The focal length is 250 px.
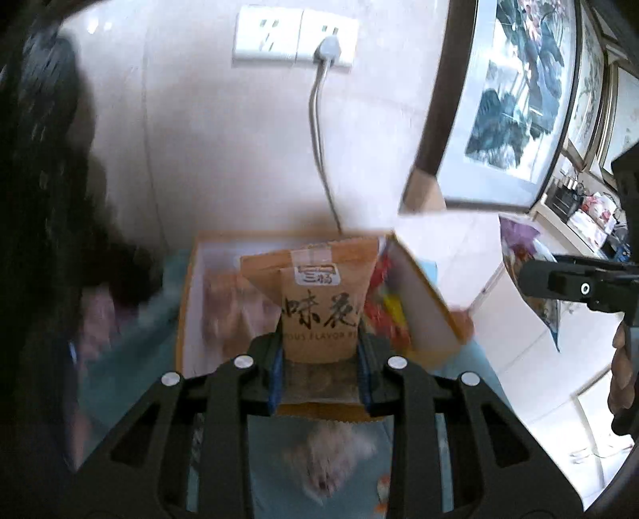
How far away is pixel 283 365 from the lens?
9.6 cm

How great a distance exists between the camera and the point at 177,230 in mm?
371

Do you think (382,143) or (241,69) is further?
(382,143)

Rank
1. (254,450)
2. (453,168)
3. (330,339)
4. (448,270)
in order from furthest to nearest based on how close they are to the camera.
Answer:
(448,270) > (453,168) > (254,450) > (330,339)

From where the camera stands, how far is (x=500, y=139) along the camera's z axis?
41.7 centimetres

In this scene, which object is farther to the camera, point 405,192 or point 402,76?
point 405,192

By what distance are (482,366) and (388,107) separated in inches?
19.00

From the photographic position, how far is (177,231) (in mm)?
371

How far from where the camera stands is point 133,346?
26.2 cm

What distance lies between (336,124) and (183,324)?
345 millimetres

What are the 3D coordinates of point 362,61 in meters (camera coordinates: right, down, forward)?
(0.067, -0.289, 0.281)

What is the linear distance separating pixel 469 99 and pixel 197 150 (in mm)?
480

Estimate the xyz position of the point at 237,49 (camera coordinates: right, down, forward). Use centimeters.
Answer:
(-10.4, -26.5, 22.3)

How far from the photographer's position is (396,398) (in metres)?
0.07

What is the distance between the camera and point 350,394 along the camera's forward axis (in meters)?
0.10

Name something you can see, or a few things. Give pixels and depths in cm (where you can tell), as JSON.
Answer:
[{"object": "framed painting", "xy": [515, 92]}, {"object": "brown paper snack packet", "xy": [319, 296], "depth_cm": 10.0}, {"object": "open orange-edged box", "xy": [423, 288], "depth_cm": 33.8}, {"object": "light blue patterned cloth", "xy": [131, 359], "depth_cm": 25.2}, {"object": "socket plate", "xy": [296, 36]}]

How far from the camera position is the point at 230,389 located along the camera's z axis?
61 millimetres

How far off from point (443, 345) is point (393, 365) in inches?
10.91
